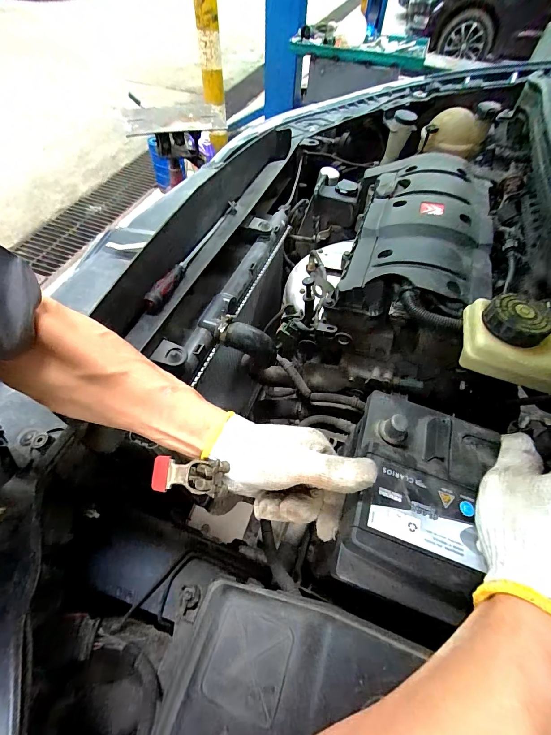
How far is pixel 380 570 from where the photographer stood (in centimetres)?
24.3

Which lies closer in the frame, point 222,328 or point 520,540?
point 520,540

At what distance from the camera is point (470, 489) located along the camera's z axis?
0.260 metres

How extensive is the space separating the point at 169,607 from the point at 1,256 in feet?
1.525

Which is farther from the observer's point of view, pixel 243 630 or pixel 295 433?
pixel 295 433

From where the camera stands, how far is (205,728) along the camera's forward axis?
195 mm

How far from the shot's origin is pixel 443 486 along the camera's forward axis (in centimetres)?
26.1

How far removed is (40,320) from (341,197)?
0.639 meters

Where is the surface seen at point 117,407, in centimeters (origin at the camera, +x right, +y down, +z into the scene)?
(-14.6, 3.7, 29.8)

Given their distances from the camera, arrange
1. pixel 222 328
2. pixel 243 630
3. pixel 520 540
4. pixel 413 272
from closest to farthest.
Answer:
pixel 520 540, pixel 243 630, pixel 413 272, pixel 222 328

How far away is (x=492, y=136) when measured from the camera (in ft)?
2.682

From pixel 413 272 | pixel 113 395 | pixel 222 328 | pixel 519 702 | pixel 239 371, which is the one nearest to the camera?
pixel 519 702

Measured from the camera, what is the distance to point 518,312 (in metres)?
0.269

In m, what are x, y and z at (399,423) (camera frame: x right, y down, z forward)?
(0.111, 0.050, 0.289)

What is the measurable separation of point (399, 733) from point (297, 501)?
145 mm

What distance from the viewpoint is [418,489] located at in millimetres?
257

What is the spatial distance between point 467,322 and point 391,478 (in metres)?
0.168

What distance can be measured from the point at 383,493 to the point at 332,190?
2.250ft

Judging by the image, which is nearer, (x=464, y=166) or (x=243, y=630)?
(x=243, y=630)

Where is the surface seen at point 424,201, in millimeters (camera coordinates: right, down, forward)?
(248, -276, 537)

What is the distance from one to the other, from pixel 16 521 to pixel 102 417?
0.450ft

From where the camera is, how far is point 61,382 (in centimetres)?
29.1

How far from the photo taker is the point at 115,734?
371 mm
